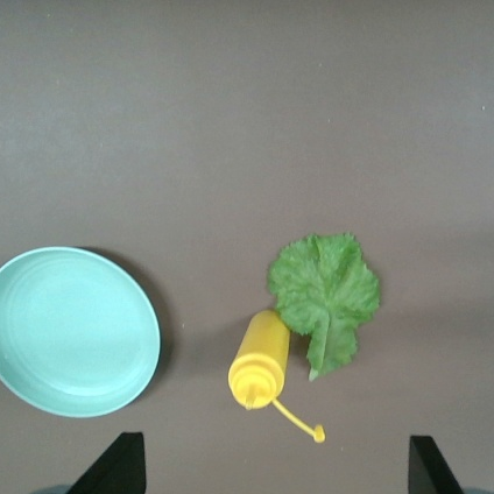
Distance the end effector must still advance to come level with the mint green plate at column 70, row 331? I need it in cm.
about 34.8 cm
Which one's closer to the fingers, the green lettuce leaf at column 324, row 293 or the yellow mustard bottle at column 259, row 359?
the yellow mustard bottle
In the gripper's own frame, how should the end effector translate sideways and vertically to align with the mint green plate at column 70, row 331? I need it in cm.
left 26.0 cm, then down 3.7 cm
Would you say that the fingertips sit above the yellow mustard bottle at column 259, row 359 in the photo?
no
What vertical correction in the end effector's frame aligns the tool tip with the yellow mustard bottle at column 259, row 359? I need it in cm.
down 3.1 cm
